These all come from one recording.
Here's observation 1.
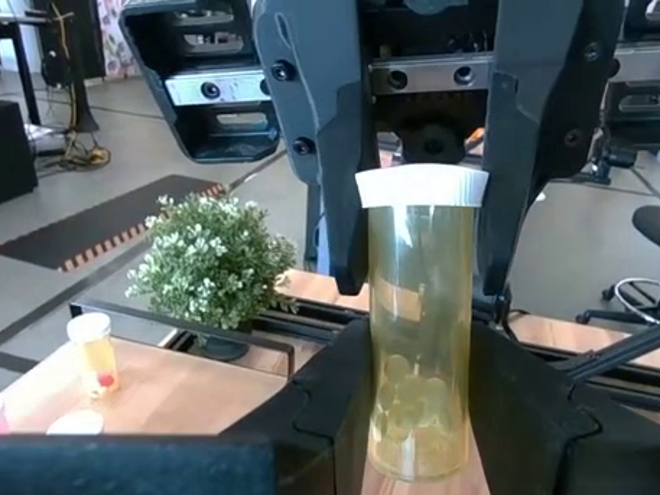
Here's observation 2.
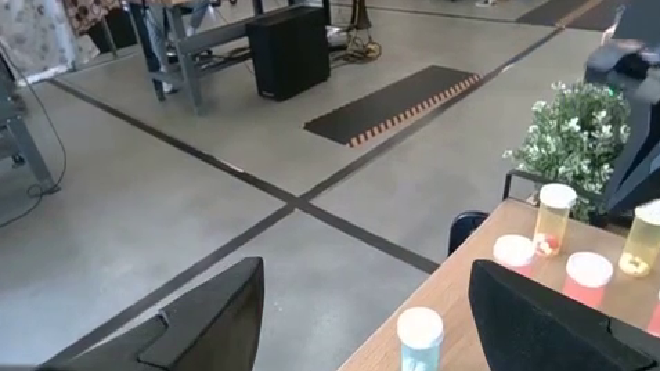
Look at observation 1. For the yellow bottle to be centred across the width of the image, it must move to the right.
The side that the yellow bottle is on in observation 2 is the right.
